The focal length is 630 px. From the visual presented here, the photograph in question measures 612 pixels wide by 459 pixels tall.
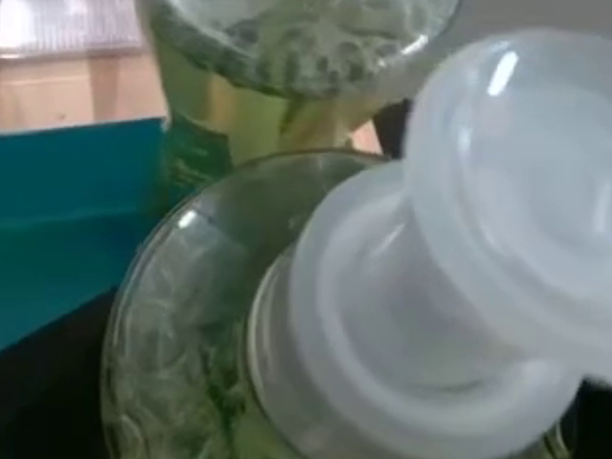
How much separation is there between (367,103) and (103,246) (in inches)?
7.94

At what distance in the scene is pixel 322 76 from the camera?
99 millimetres

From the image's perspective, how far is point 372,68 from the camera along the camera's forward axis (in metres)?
0.101

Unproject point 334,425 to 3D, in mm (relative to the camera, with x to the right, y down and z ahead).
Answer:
(3, 20, 67)

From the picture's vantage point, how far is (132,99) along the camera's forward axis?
1.023ft

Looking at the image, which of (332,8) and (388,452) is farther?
(332,8)

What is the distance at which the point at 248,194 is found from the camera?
86mm

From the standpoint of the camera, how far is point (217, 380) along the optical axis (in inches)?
3.05

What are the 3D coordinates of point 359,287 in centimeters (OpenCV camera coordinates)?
(0.5, 0.6, 6.3)

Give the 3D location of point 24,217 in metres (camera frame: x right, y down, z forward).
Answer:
(-0.124, -0.005, 0.269)

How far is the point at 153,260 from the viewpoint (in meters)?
0.084

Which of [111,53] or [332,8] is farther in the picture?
[111,53]

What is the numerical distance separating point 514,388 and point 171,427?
40mm

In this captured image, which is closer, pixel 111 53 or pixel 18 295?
pixel 18 295

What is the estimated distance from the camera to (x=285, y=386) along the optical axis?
6.9 cm

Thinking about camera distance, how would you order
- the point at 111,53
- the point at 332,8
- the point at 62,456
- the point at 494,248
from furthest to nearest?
the point at 111,53
the point at 332,8
the point at 62,456
the point at 494,248

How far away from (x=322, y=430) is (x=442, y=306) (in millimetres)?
21

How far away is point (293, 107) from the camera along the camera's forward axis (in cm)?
10.4

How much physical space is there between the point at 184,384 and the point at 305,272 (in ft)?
0.080

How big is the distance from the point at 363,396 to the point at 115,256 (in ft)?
0.770

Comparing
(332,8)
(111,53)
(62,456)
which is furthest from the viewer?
(111,53)

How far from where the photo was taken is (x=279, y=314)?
0.068m

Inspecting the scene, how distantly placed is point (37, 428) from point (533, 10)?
1724 millimetres
